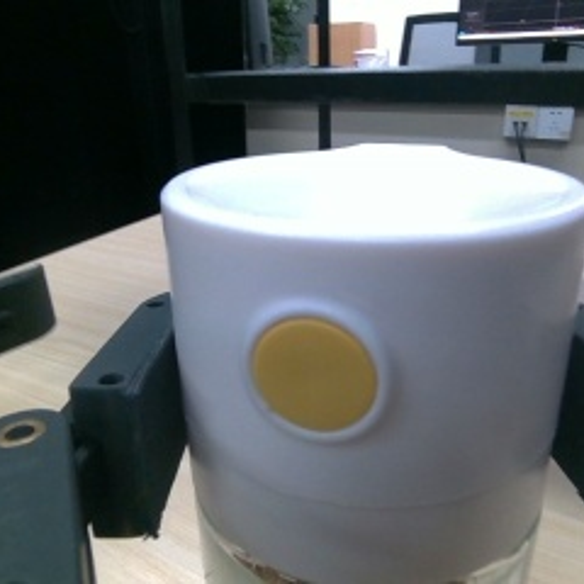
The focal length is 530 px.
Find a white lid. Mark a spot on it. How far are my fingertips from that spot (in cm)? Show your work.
Where the fingertips would meet: pixel (352, 322), depth ~ 11.2 cm
White lid: pixel (378, 293), depth ~ 5.7 cm
Ahead = object depth - fingertip depth = 5.7 - 11.2 = -5.5 cm
Right of the fingertips ~ -0.2 cm
Down from the fingertips ~ -0.6 cm
Total distance = sqrt(ahead**2 + right**2 + down**2) = sqrt((-5.5)**2 + (-0.2)**2 + (-0.6)**2) = 5.5 cm
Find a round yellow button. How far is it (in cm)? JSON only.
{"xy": [315, 373], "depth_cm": 6.1}
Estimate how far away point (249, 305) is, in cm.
6.2
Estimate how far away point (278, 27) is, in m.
3.466
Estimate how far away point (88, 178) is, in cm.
151.8
